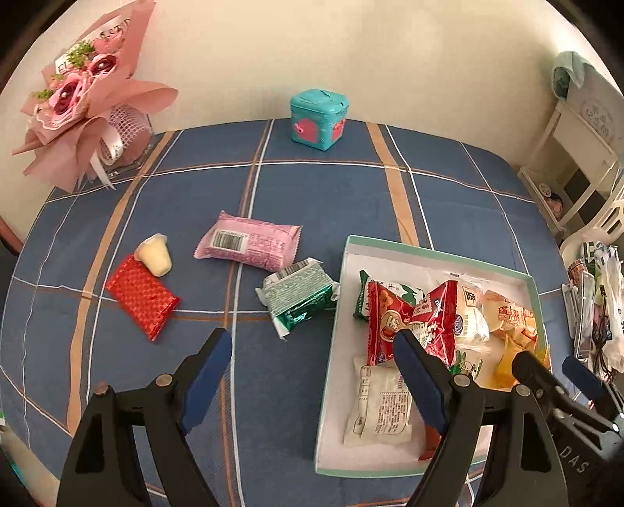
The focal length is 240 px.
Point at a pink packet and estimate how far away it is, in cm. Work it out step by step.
Location: (250, 245)
Endpoints: (243, 264), (251, 219)
Apparent size = √((251 - 243)² + (264 - 219)²) = 46 px
True size ≈ 4.8 cm
Distance from the camera = focal length × true size / apparent size = 240 × 4.8 / 46 = 25.0 cm
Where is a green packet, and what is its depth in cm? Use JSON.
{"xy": [298, 296], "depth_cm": 20.3}
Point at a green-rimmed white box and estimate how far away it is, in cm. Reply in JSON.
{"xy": [441, 257], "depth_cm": 24.9}
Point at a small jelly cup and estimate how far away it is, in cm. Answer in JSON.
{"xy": [154, 255], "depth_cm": 22.7}
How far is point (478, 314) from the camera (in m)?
0.186
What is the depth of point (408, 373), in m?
0.088
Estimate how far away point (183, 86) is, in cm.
32.2
